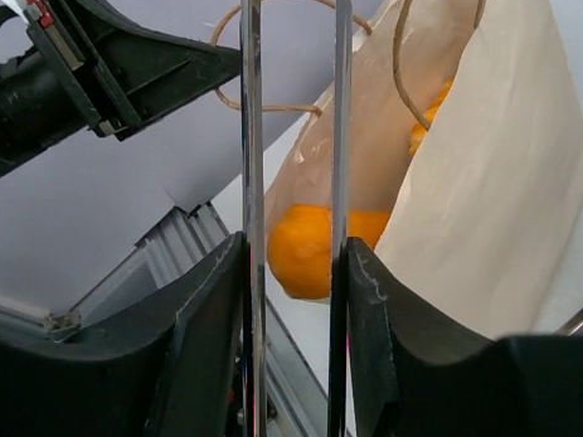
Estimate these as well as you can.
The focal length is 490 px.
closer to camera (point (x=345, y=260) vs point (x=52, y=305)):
point (x=345, y=260)
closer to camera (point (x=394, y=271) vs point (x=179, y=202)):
point (x=394, y=271)
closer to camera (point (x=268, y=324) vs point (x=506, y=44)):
point (x=506, y=44)
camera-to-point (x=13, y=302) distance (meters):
0.81
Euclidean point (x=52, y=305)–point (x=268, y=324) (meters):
0.42
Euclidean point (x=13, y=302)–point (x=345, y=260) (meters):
0.82
